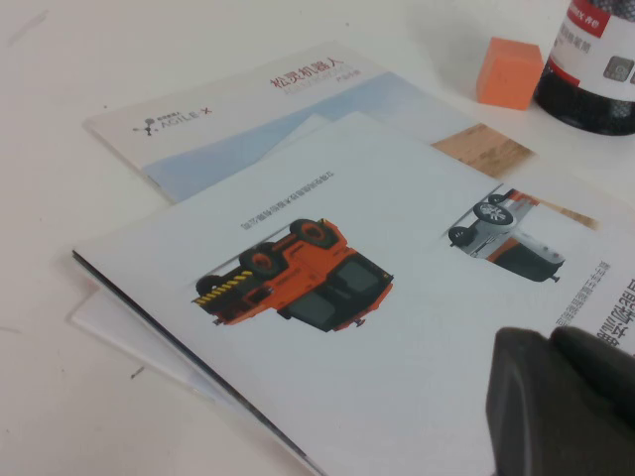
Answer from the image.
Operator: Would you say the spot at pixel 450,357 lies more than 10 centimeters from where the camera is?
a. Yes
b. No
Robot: a
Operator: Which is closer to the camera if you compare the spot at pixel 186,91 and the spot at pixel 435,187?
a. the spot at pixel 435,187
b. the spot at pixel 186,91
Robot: a
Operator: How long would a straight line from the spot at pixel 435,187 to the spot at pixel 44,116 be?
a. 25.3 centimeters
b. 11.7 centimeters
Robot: a
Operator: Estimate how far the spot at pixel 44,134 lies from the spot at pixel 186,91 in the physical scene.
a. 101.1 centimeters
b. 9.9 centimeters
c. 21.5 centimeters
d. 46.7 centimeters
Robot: b
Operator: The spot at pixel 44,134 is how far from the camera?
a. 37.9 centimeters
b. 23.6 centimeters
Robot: a
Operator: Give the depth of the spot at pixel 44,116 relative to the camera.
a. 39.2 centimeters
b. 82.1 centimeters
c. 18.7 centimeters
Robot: a
